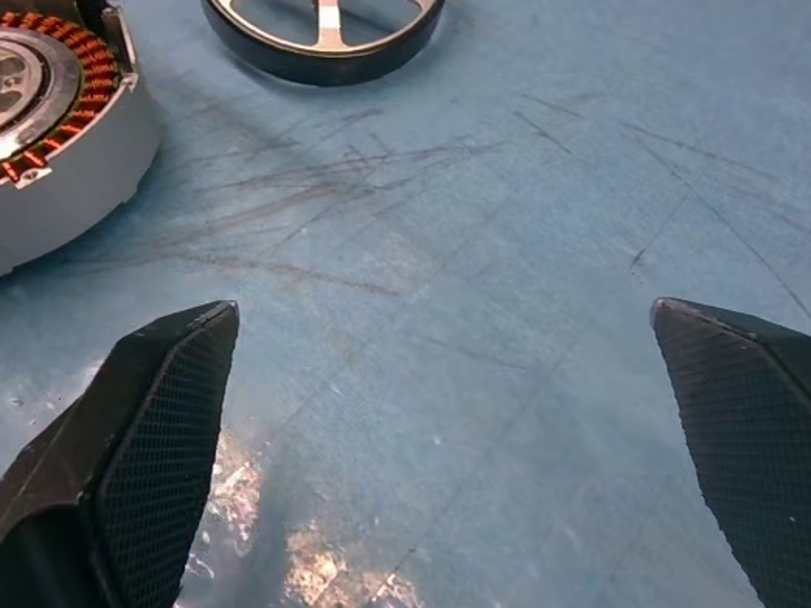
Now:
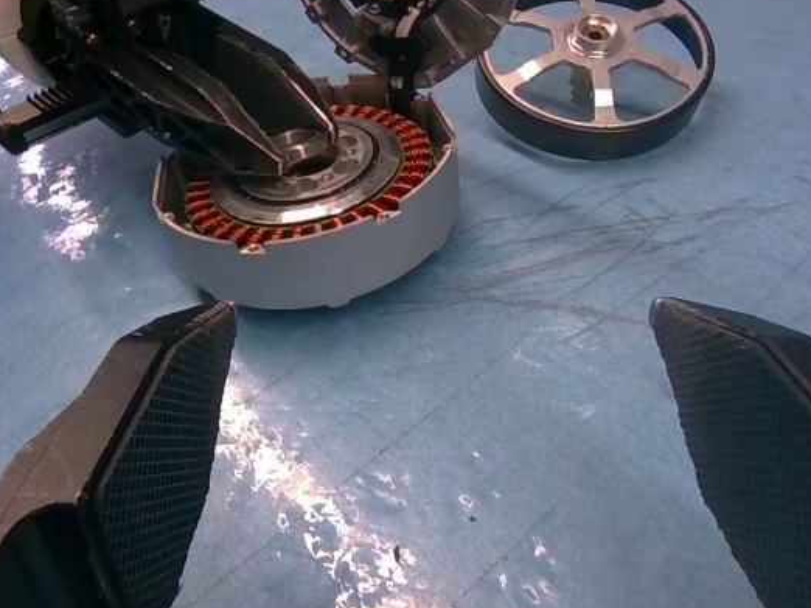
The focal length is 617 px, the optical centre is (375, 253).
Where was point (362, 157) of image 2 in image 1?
[26, 91]
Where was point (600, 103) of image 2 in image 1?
[325, 23]
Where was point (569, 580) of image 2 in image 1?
[218, 569]
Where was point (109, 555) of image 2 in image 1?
on the gripper
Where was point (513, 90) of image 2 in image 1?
[229, 3]
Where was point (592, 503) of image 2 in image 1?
[254, 483]
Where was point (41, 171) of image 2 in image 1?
out of view
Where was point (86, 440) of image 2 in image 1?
on the gripper
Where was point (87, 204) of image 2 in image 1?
out of view
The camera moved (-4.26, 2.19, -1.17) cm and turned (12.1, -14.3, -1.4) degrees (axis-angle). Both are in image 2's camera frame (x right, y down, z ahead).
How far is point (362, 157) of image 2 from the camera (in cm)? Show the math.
Same point in image 1: (26, 91)
Lens distortion: small
Without the rotation = (26, 91) rotated by (-12.1, 14.3, 1.4) degrees = (217, 229)
Parallax in x = 217 - 362 = -145 px
Pixels from centre = 217 - 375 = -158 px
Depth = (focal length · move right - pixels from centre · move ahead) / parallax = (617 · (-4.26) - (-158) · (-1.17)) / (-145) = (-2628.42 - 184.86) / (-145) = -2813.28 / (-145) = 19.4 cm
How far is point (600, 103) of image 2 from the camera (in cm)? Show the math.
Same point in image 1: (325, 23)
Lens distortion: small
Without the rotation = (325, 23) rotated by (-12.1, 14.3, 1.4) degrees = (483, 162)
Parallax in x = 483 - 600 = -117 px
Pixels from centre = 483 - 375 = 108 px
Depth = (focal length · move right - pixels from centre · move ahead) / parallax = (617 · (-4.26) - 108 · (-1.17)) / (-117) = (-2628.42 - (-126.36)) / (-117) = -2502.06 / (-117) = 21.4 cm
